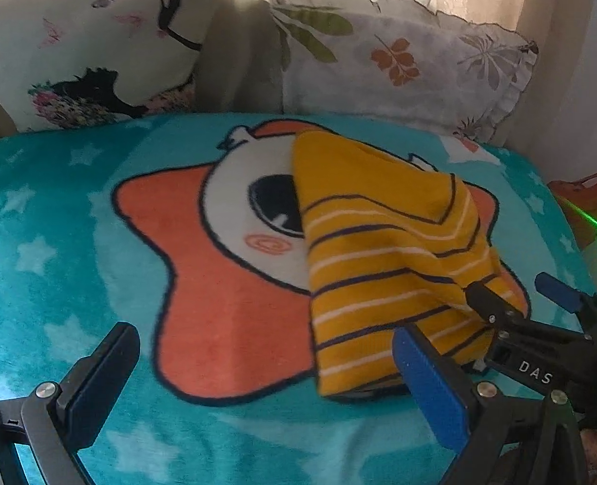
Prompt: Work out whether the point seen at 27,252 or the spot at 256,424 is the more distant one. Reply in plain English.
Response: Checking the point seen at 27,252 against the spot at 256,424, the farther from the camera turns out to be the point seen at 27,252.

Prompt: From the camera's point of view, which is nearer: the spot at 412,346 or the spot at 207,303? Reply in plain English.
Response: Comparing how far the spot at 412,346 and the spot at 207,303 are from the camera, the nearer is the spot at 412,346.

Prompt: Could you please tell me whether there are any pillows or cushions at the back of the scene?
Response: Yes, there are.

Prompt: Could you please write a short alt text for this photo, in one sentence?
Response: A folded striped cloth lies on a teal, star-patterned bed cover with robot grippers in the foreground.

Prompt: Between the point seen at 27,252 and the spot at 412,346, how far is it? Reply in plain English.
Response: The distance separating the spot at 412,346 and the point seen at 27,252 is roughly 36.3 cm.

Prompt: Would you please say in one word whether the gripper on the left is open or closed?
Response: Open

